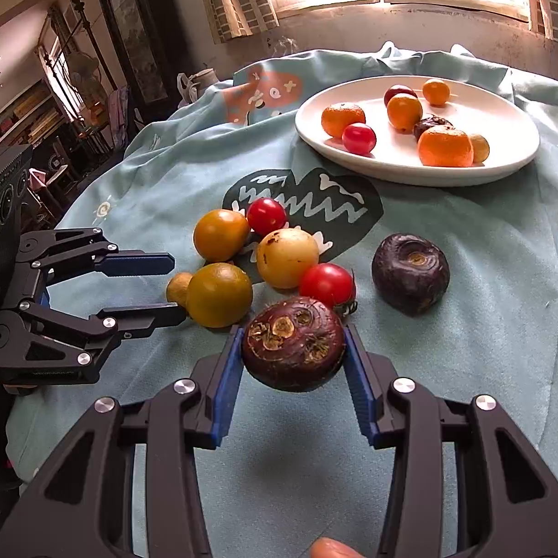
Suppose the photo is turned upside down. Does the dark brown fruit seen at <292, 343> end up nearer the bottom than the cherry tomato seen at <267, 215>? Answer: no
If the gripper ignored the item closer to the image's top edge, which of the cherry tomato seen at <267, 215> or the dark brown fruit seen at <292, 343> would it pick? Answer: the dark brown fruit
